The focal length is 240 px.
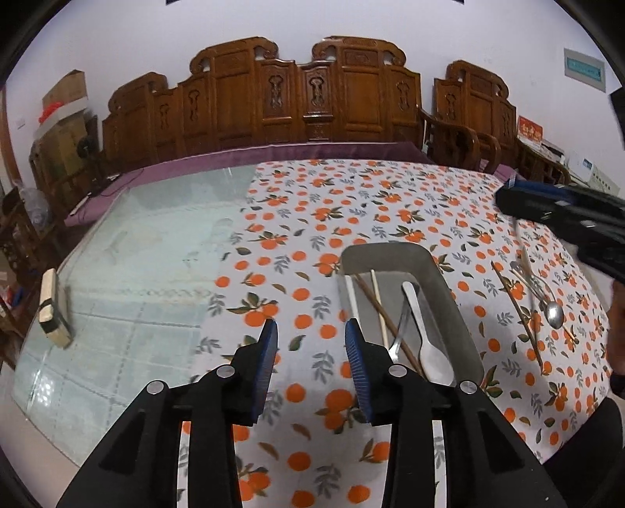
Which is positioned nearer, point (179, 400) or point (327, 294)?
point (179, 400)

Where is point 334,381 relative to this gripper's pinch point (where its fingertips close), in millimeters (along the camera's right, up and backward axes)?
(23, -86, -100)

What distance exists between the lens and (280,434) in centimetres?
19.0

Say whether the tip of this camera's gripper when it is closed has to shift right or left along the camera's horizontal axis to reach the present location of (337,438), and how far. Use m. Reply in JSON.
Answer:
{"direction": "right", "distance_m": 0.025}

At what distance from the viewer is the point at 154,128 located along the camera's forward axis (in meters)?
1.076

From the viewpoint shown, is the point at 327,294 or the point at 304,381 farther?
the point at 327,294

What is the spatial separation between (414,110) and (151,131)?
1.590m

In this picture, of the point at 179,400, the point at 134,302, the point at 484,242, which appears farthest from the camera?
the point at 484,242

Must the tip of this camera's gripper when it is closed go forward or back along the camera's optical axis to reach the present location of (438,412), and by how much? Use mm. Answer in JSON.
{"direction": "back", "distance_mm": 69}

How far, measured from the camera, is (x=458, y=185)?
56.5 cm

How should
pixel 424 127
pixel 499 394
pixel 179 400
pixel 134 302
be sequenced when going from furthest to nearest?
pixel 424 127 → pixel 134 302 → pixel 499 394 → pixel 179 400

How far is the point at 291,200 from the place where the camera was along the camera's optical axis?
1.610 feet

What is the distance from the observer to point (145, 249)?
1.331 ft

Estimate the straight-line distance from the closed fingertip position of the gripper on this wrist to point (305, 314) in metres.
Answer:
0.165

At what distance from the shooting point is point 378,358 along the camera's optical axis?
0.288 feet

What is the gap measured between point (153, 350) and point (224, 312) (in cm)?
11.7

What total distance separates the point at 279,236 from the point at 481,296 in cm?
34.5

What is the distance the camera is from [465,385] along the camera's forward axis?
0.063 meters

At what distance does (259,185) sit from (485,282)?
0.519 metres

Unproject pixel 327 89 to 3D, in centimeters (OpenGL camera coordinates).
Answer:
(8.3, 94.4, -103.2)

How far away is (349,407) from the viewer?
210 millimetres

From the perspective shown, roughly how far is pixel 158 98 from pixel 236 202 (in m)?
1.269

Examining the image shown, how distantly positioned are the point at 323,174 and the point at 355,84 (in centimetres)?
87.9

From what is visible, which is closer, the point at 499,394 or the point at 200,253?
the point at 499,394

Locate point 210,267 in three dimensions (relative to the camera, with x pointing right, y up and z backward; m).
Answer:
(-0.163, -0.002, -0.362)

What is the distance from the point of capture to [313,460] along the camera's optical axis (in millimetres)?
171

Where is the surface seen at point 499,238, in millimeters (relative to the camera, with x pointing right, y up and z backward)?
(400, 58, -397)
